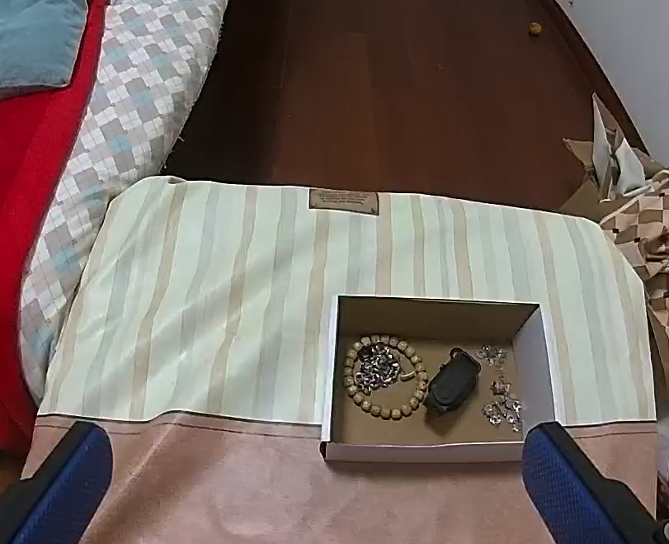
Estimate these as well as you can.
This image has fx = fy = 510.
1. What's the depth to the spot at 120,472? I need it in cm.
approximately 36.8 centimeters
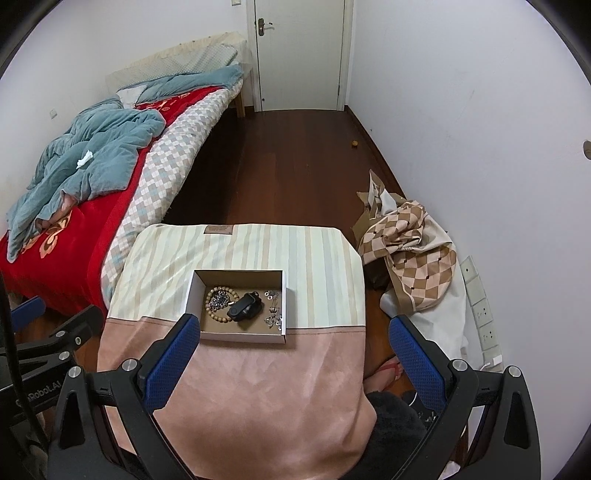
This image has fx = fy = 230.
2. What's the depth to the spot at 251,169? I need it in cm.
approximately 142.9 centimeters
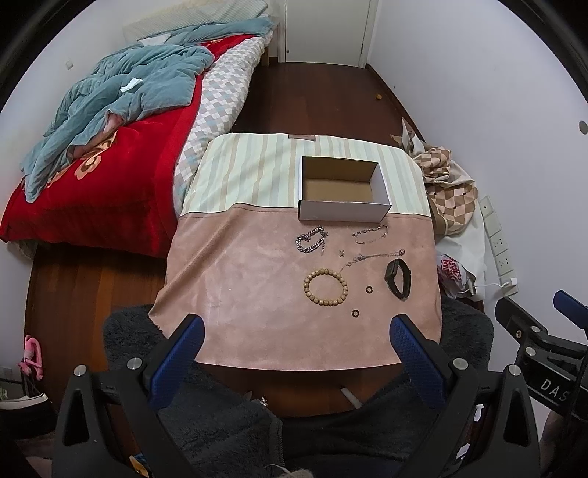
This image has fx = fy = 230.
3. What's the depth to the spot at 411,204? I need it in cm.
approximately 49.4 centimeters
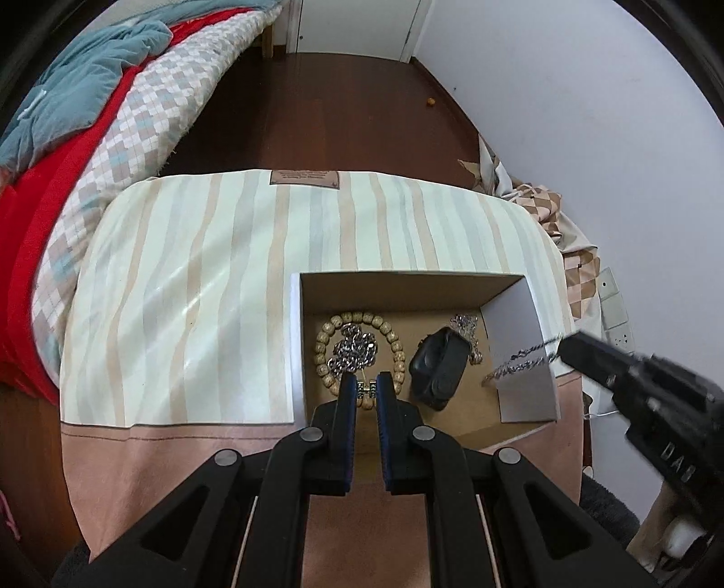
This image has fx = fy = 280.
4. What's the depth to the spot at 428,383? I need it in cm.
approximately 16.9 centimeters
